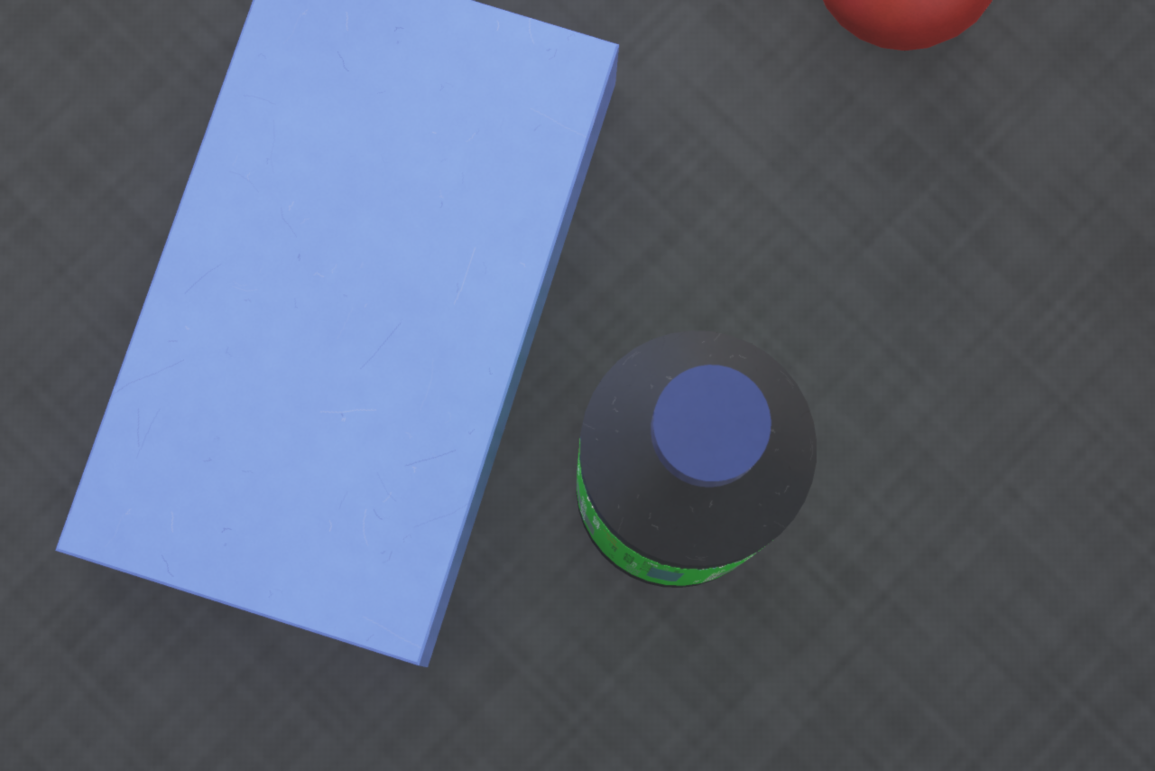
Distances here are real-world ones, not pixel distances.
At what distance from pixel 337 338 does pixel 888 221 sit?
194 millimetres

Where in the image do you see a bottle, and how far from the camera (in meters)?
(692, 458), 0.470 meters

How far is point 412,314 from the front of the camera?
58.9 cm

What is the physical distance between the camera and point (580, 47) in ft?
1.983

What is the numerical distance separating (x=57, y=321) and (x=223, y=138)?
9.1cm

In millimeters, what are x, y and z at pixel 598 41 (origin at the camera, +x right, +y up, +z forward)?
(7, 112, 605)

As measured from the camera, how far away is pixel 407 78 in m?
0.602

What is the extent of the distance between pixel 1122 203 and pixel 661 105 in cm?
16.3

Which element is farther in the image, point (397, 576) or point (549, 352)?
point (549, 352)

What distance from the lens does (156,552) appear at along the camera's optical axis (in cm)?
57.6

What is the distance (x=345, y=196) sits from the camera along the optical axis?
23.44 inches

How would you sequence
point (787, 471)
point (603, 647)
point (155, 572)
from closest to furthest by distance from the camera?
point (787, 471)
point (155, 572)
point (603, 647)

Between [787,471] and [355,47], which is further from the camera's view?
[355,47]

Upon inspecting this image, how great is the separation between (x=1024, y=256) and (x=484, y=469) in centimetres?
20.2

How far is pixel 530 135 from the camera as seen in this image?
599 mm

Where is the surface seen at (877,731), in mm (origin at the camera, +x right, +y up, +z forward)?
(99, -114, 610)

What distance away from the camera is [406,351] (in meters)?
0.587

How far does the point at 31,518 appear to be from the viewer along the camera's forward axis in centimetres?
61.8
